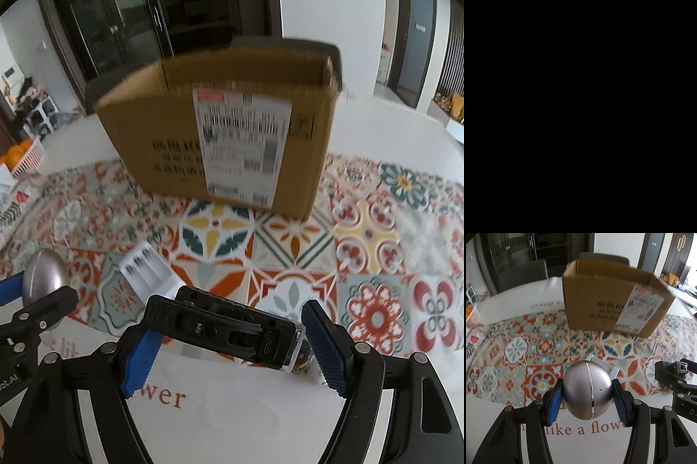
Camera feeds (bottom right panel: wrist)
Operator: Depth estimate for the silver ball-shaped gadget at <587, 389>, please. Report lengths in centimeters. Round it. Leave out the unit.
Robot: 9
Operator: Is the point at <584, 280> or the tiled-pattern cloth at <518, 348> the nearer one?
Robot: point at <584, 280>
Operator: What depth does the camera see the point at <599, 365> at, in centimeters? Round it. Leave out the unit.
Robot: 11
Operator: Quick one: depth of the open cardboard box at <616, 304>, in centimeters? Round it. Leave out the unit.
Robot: 20
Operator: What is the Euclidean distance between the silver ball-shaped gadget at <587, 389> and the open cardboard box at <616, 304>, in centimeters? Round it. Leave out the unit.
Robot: 18
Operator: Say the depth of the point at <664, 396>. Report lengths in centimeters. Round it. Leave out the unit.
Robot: 19
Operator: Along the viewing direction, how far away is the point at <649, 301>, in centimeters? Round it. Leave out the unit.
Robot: 18
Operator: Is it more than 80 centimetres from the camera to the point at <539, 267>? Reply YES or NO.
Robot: NO
